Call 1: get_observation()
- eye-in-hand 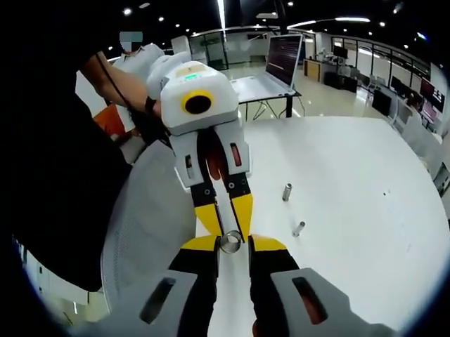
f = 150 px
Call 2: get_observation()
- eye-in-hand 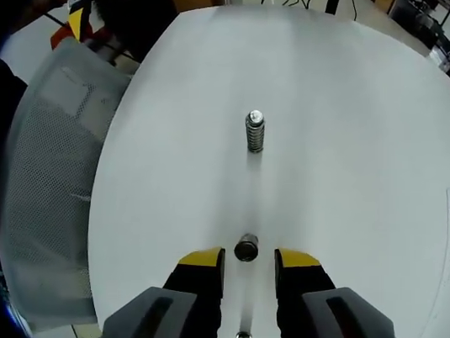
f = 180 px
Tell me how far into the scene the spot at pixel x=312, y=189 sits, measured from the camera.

6.5 inches

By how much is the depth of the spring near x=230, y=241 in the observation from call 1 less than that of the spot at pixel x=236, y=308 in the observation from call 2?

0.8 inches

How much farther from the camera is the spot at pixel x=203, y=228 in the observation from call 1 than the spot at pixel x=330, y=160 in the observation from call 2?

6.6 inches

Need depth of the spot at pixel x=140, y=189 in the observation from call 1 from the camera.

11.3 inches

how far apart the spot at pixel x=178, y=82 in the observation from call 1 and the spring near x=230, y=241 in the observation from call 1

5.6 inches

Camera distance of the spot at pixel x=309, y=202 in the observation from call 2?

6.3 inches

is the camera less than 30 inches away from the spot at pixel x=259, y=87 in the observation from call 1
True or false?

True

